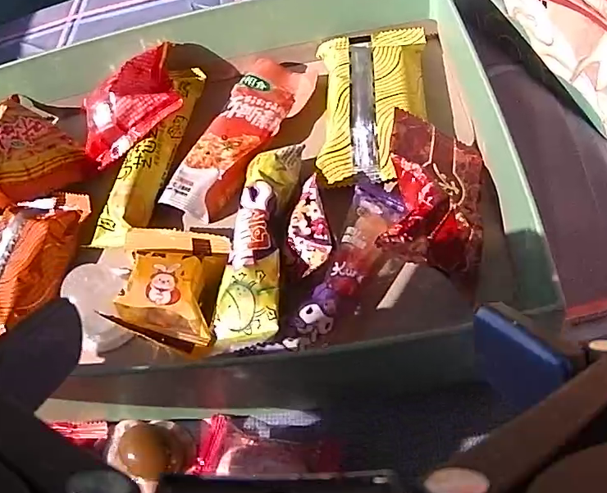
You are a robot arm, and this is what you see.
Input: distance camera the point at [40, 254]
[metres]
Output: ~0.312 m
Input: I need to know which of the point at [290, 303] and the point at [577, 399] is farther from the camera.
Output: the point at [290, 303]
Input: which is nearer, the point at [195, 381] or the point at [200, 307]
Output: the point at [195, 381]
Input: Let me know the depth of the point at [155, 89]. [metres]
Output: ~0.353 m
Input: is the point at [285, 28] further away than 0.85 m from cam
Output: no
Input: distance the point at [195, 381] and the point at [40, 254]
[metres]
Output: ~0.138 m
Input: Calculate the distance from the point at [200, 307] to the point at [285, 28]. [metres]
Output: ~0.190 m
